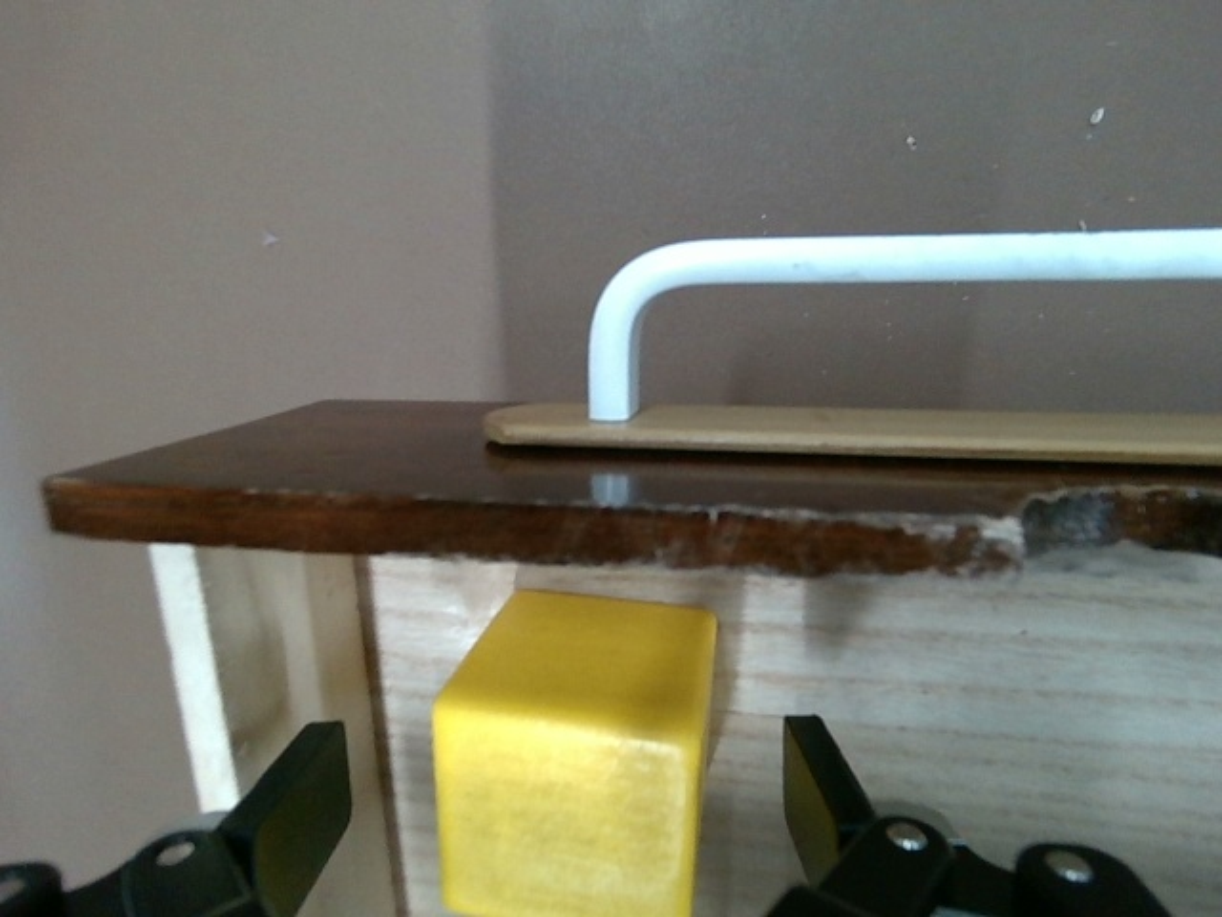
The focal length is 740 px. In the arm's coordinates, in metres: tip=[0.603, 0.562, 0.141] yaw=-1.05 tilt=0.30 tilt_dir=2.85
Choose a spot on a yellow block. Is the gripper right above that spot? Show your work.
Yellow block: at (569, 721)
Spot straight below the gripper: (567, 730)
Gap right in the image ~ 0.009 m
Gap up in the image ~ 0.026 m
Image right, in the arm's axes = (cos(yaw), sin(yaw)) = (cos(-1.05), sin(-1.05)) = (0.498, -0.867)
Image up, in the arm's axes = (-sin(yaw), cos(yaw)) = (0.867, 0.498)
Move = gap right * image right + gap up * image up = 0.009 * (0.498, -0.867) + 0.026 * (0.867, 0.498) = (0.027, 0.005) m
Goal = tip + move = (0.603, 0.562) + (0.027, 0.005) = (0.630, 0.567) m
Length of the move = sqrt(0.027**2 + 0.005**2) = 0.027 m
Lined up (within 0.02 m)? 0.027 >= 0.02, so no
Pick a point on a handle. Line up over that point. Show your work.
Handle: at (1142, 253)
Spot straight below the gripper: (567, 730)
Gap right in the image ~ 0.092 m
Gap up in the image ~ 0.103 m
Image right, in the arm's axes = (cos(yaw), sin(yaw)) = (cos(-1.05), sin(-1.05)) = (0.498, -0.867)
Image up, in the arm's axes = (-sin(yaw), cos(yaw)) = (0.867, 0.498)
Move = gap right * image right + gap up * image up = 0.092 * (0.498, -0.867) + 0.103 * (0.867, 0.498) = (0.135, -0.028) m
Goal = tip + move = (0.603, 0.562) + (0.135, -0.028) = (0.738, 0.534) m
Length of the move = sqrt(0.135**2 + (-0.028)**2) = 0.138 m
Lined up already (within 0.02 m)? 0.138 >= 0.02, so no
